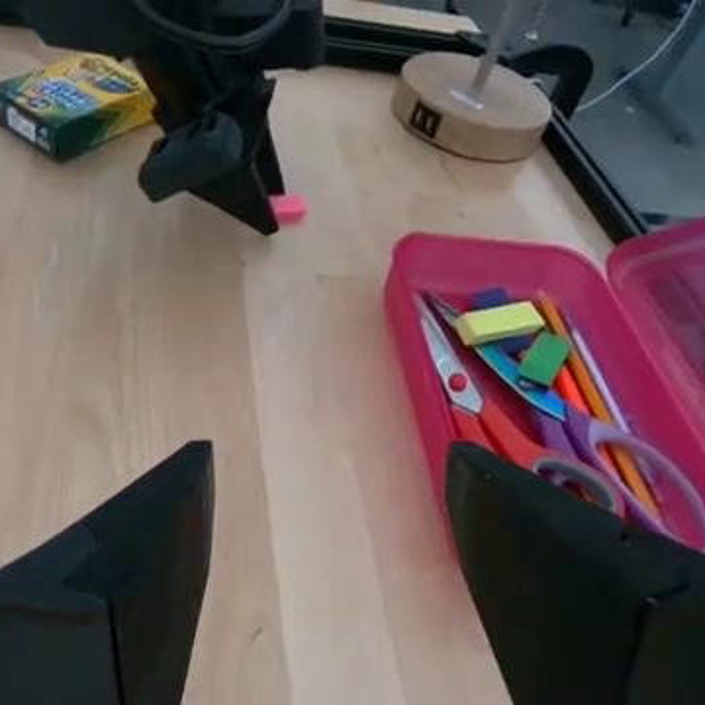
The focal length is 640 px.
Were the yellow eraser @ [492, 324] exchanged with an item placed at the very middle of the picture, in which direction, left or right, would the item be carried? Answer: right
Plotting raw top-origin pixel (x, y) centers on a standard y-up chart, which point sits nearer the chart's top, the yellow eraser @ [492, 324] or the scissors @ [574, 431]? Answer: the scissors
